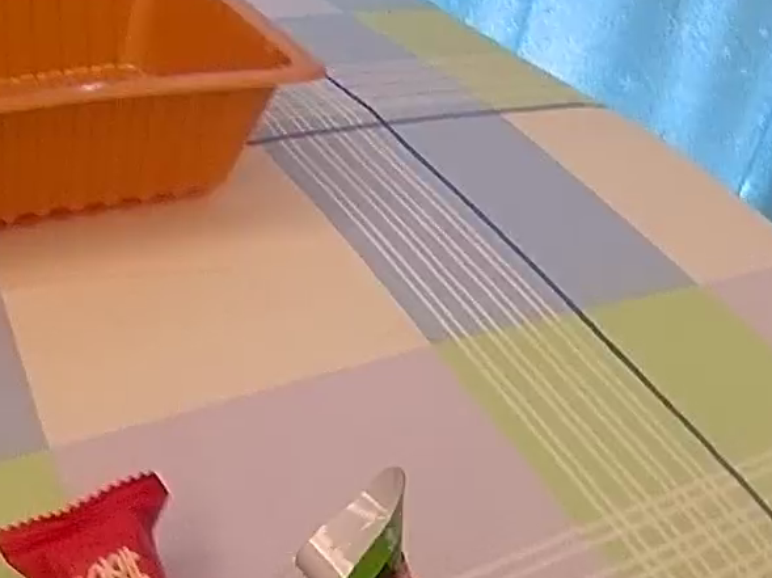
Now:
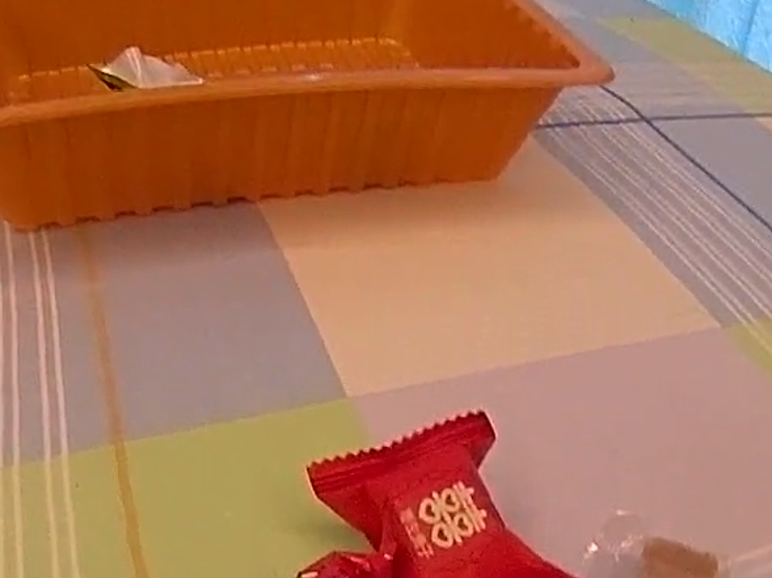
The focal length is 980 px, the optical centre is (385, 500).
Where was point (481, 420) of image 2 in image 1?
[152, 480]
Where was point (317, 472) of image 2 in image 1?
[4, 538]
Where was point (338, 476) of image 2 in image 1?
[23, 541]
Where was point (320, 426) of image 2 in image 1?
[21, 480]
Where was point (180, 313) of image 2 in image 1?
out of view
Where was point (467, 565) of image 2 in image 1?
out of view
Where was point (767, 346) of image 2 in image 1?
[479, 364]
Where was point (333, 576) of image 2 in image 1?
out of view
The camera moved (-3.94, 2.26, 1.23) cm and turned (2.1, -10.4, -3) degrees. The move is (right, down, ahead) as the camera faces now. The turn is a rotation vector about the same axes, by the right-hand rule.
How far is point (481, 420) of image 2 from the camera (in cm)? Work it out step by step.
Same point in image 1: (152, 480)
Lens distortion: small
Corrected for the turn = (152, 480) rotated by (-2.1, 10.4, 3) degrees = (334, 509)
Shift in x = 334 - 481 = -147 px
Pixels from centre = 334 - 385 = -51 px
Depth = (focal length * move right - pixels from centre * move ahead) / shift = (980 * (-3.94) - (-51) * 1.23) / (-147) = (-3861.2 - (-62.73)) / (-147) = -3798.47 / (-147) = 25.8 cm
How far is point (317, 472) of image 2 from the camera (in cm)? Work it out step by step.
Same point in image 1: (4, 538)
Lens distortion: too large to triangulate
Depth by eye ≈ 25.2 cm
